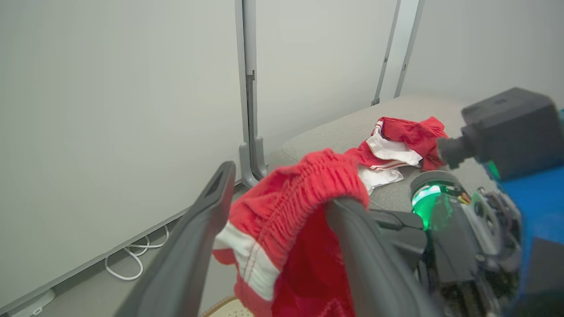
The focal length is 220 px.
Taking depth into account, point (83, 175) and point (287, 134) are 29 in apart.
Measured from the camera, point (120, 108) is 20 in away.
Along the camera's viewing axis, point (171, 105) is 23 in out.
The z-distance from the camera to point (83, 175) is 19 in.
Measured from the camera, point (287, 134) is 40 in away.
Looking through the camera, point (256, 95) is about 31 in away.
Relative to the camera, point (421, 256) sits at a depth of 5 in.
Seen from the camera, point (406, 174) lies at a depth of 18 in.
